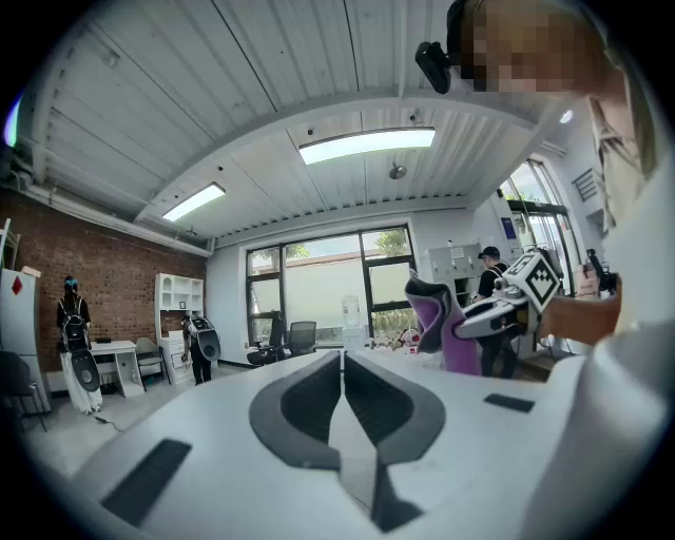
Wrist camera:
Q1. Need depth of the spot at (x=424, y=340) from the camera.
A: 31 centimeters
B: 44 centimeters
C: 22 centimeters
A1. C

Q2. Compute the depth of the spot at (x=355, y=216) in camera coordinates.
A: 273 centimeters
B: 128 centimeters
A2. A

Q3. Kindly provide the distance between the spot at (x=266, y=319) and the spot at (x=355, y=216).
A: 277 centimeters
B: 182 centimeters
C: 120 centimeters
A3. A

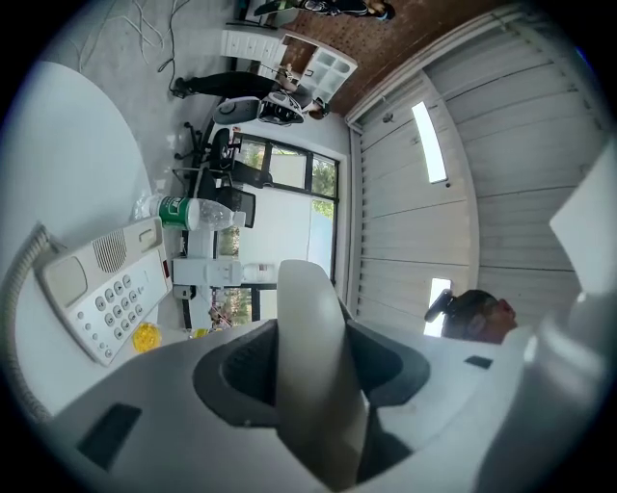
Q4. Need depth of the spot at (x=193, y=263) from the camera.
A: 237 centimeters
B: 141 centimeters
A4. B

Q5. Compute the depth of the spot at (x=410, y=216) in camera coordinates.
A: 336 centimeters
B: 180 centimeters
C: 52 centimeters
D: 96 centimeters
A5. B

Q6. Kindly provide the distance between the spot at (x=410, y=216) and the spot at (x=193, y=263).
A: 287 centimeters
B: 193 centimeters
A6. A

